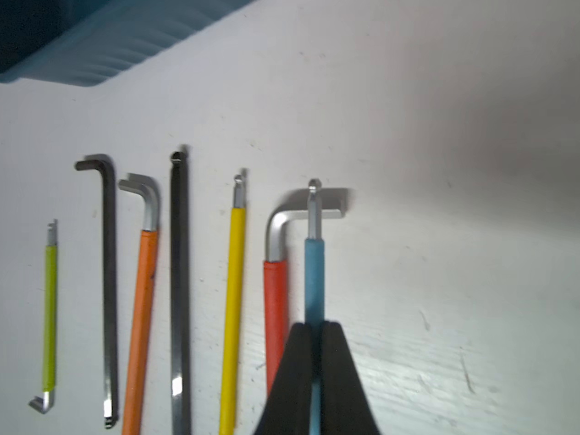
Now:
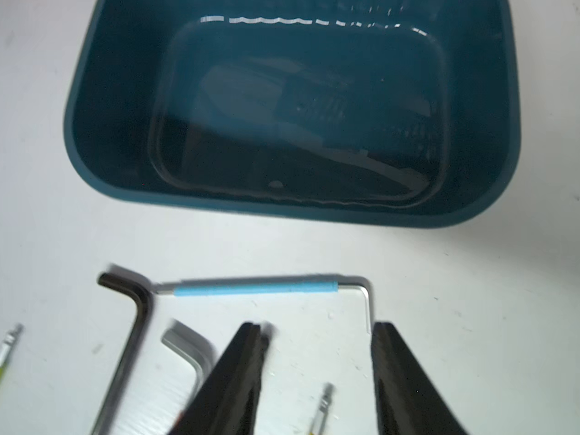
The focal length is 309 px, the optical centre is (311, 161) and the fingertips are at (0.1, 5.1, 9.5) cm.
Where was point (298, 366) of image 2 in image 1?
[211, 165]
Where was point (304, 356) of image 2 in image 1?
[213, 156]
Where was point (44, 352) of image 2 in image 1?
[70, 228]
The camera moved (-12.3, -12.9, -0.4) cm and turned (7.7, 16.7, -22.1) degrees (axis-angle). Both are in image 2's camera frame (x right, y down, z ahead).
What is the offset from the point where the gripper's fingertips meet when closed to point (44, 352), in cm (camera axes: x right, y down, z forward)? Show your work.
Same point in image 1: (70, 228)
Lens distortion: small
With the camera's turn undone = (70, 228) rotated by (-7.7, -16.7, 22.1) degrees = (-154, 148)
Parallax in y = 148 - 352 = -204 px
Pixels from centre = 148 - 161 = -13 px
Depth = (focal length * move down - pixels from centre * move ahead) / parallax = (309 * (-12.9) - (-13) * (-0.4)) / (-204) = (-3986.1 - 5.2) / (-204) = -3991.3 / (-204) = 19.6 cm
Right of the camera ≈ -17.0 cm
Down from the camera ≈ 11.3 cm
Offset = (right, down, depth) - fingertips = (-17.0, 11.3, 19.6) - (0.1, 5.1, 9.5) = (-17.1, 6.2, 10.1) cm
Between the fingers? no
